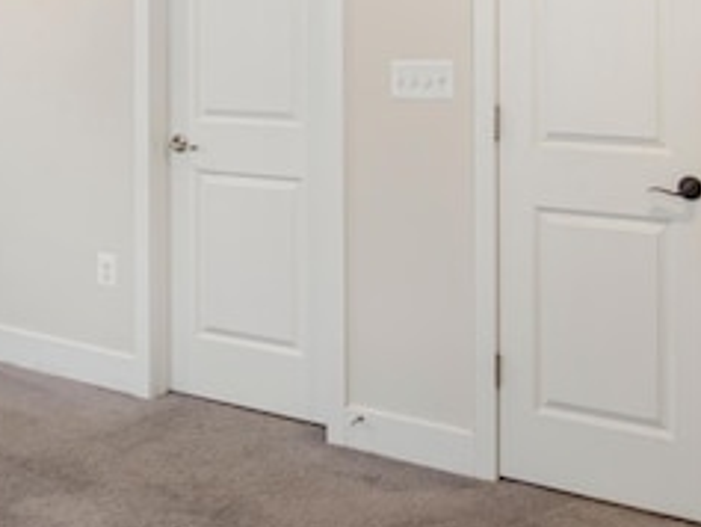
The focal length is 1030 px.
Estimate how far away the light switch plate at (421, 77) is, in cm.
324.4
